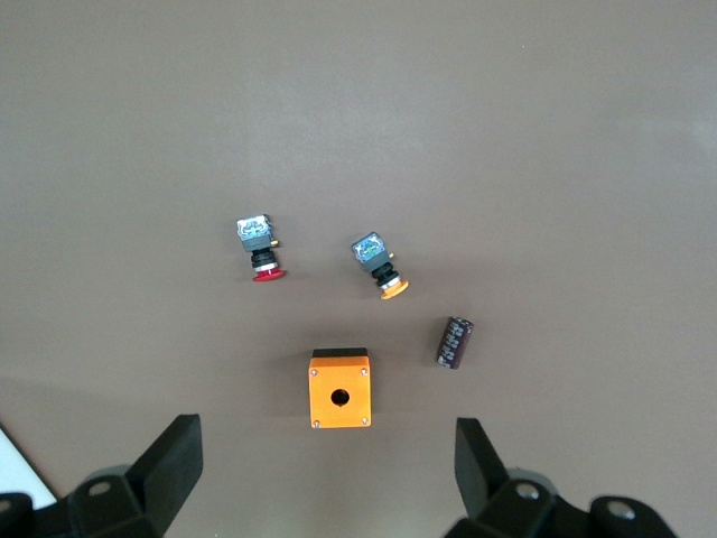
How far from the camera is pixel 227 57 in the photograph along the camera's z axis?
1.635 ft

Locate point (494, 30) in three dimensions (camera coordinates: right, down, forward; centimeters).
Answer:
(15.5, -28.0, 50.2)

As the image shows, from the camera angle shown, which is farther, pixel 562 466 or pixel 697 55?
pixel 562 466

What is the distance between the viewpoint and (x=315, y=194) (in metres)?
0.53

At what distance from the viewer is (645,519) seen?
0.305 ft

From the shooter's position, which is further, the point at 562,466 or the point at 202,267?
the point at 562,466

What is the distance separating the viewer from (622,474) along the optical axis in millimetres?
619

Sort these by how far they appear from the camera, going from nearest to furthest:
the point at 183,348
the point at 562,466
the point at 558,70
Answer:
the point at 558,70 < the point at 183,348 < the point at 562,466

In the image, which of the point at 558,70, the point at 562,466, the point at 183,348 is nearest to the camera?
the point at 558,70

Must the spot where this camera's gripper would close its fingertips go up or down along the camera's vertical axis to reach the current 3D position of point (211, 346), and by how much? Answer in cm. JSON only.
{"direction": "down", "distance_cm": 4.0}

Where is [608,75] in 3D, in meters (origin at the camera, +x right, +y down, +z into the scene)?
(0.297, -0.234, 0.515)

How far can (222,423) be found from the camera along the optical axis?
0.58m

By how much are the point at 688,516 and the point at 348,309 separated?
1.943 feet

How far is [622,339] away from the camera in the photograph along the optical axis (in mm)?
580

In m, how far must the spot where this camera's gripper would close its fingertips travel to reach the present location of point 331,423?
0.38

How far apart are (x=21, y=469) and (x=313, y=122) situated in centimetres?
60.0

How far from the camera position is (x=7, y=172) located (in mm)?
514

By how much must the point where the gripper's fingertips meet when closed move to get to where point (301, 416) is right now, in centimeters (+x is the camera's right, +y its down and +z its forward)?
(-7.0, 13.8, 42.3)

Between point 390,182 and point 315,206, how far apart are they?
0.10m

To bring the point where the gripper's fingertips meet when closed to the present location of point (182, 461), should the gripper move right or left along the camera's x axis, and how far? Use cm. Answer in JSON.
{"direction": "left", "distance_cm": 4.5}

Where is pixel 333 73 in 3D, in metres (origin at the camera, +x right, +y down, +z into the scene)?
(-0.033, -0.231, 0.505)

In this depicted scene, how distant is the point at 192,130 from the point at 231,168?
63 mm

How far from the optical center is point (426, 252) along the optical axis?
1.803 ft

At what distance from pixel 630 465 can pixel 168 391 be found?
65.5 centimetres

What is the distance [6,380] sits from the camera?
22.20 inches

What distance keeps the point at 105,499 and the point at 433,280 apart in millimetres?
481
